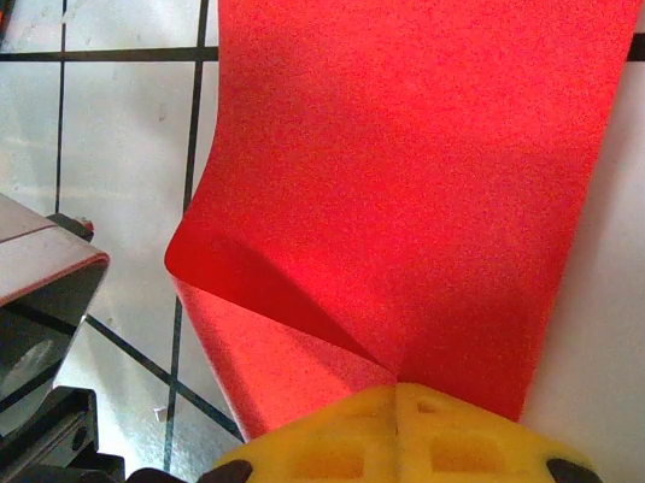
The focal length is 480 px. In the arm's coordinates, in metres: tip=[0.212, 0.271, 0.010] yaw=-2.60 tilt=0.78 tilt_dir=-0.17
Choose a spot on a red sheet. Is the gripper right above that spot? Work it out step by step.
Red sheet: at (374, 235)
Spot straight below the gripper: (405, 406)
Gap right in the picture ≈ -0.003 m
Gap up in the picture ≈ 0.034 m
Picture right, in the arm's axes = (cos(yaw), sin(yaw)) = (cos(-2.60), sin(-2.60)) = (-0.857, -0.516)
Picture up, in the arm's axes = (-sin(yaw), cos(yaw)) = (0.516, -0.857)
Move = gap right · picture right + gap up · picture up = -0.003 · (-0.857, -0.516) + 0.034 · (0.516, -0.857) = (0.020, -0.028) m
New position = tip + move = (0.212, 0.271) + (0.020, -0.028) = (0.232, 0.243) m
Length of the move = √(0.020² + (-0.028)²) = 0.034 m
Lined up (within 0.02 m)? 0.034 ≥ 0.02, so no
